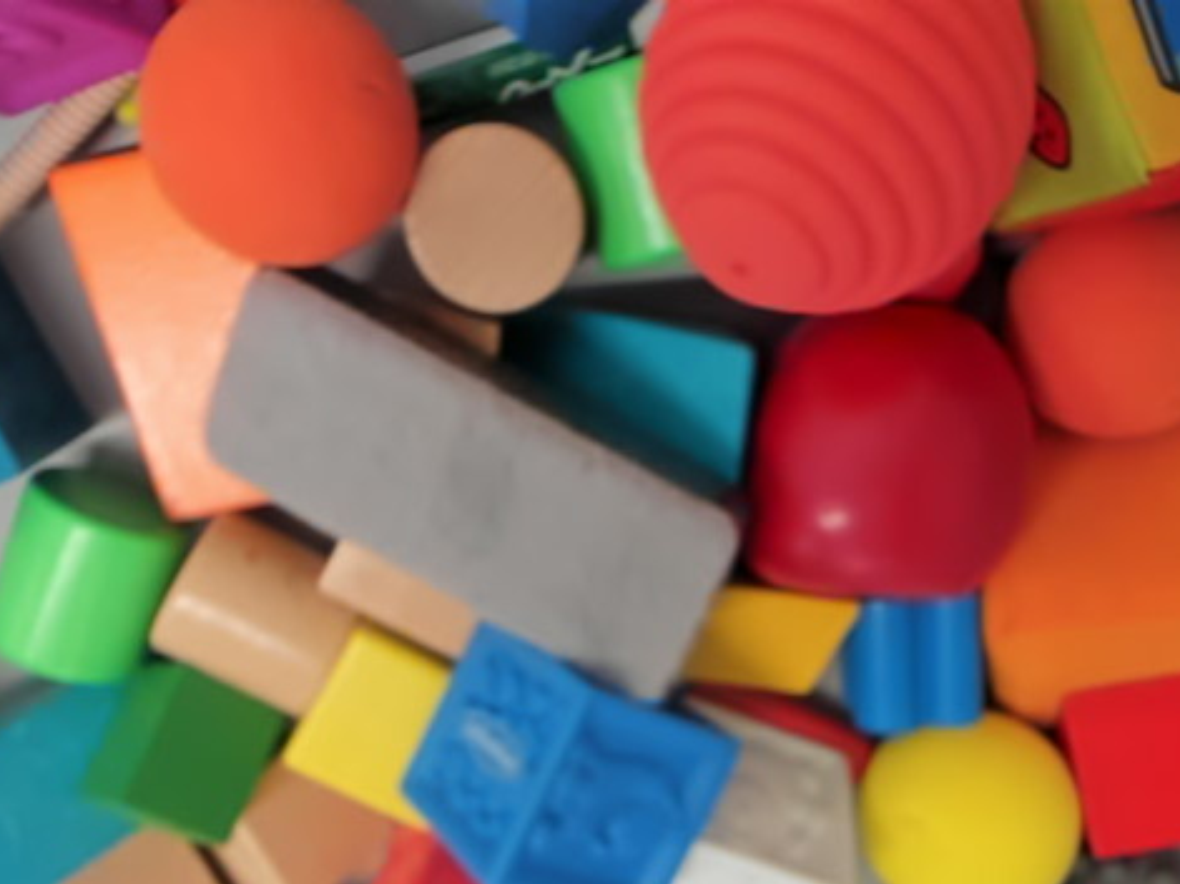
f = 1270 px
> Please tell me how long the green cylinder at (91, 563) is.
0.058 metres
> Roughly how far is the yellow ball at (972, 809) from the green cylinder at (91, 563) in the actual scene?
0.243 metres
